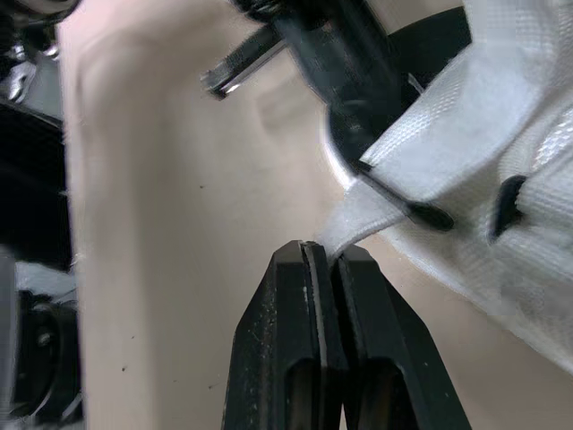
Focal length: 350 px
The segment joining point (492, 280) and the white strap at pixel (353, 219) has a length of 4 cm.
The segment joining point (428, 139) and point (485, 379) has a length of 7 cm.
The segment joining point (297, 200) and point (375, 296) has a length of 8 cm.
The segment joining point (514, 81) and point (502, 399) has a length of 8 cm.
